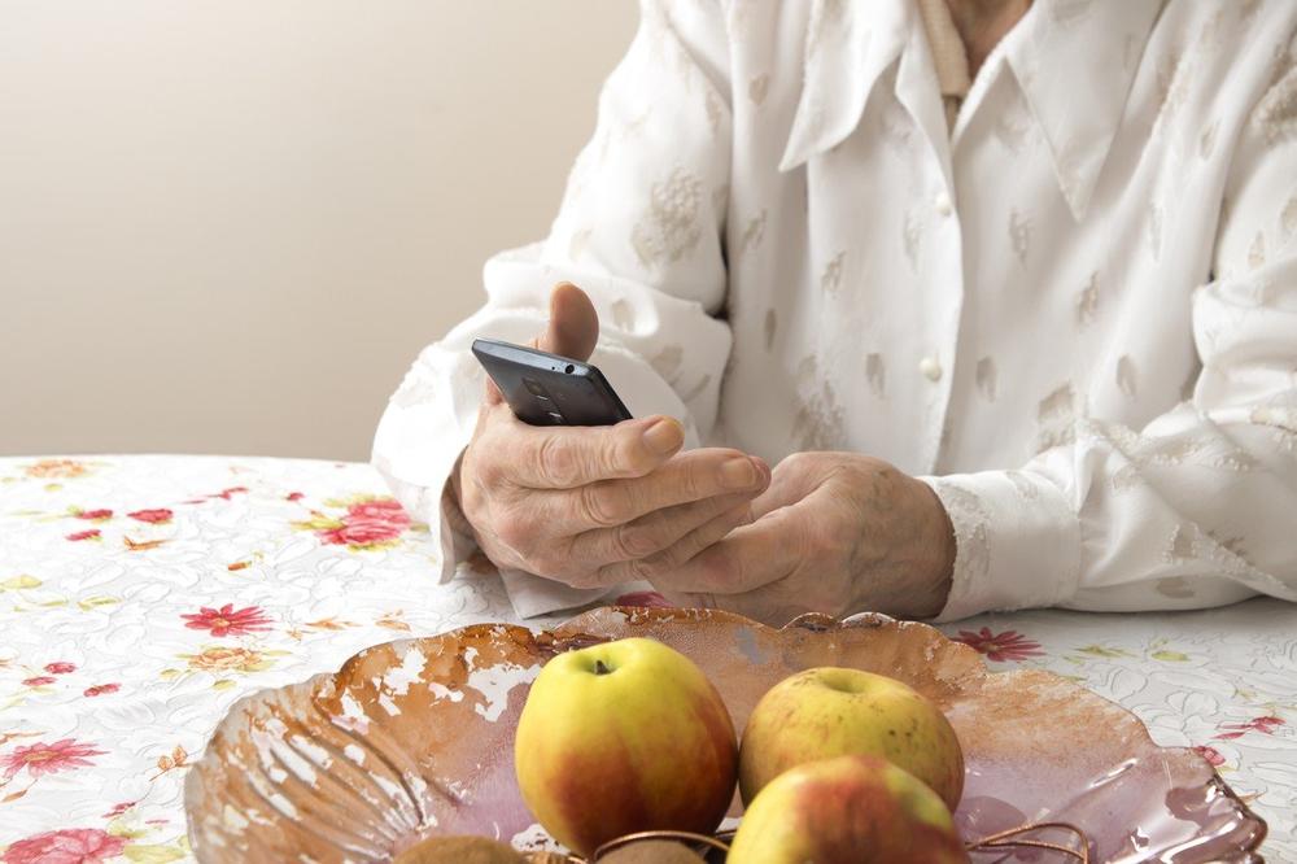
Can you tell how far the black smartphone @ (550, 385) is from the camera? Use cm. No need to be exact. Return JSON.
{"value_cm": 85}

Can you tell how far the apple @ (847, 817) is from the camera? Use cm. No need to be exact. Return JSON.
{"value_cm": 61}

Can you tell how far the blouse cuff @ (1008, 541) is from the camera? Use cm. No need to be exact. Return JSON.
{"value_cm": 96}

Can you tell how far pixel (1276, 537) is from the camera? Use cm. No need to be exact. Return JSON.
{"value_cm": 99}

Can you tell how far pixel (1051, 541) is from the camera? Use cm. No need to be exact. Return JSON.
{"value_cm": 97}

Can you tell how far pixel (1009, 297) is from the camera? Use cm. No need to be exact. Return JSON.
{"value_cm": 117}

